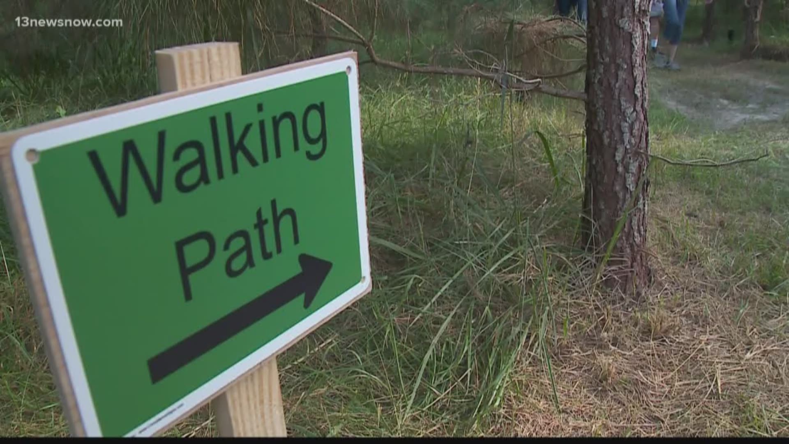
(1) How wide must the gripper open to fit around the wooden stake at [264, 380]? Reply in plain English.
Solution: Side to side, the width of the wooden stake at [264, 380] is about 2.9 in.
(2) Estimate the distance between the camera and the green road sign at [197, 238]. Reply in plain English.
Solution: In camera coordinates, the green road sign at [197, 238] has a depth of 32.9 in.
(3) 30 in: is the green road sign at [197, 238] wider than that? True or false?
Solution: False
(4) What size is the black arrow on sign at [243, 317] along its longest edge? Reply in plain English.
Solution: A ruler laid along the black arrow on sign at [243, 317] would read about 7.6 in.
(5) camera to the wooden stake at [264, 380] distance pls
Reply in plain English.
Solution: The scene depth at the wooden stake at [264, 380] is 37.2 in.
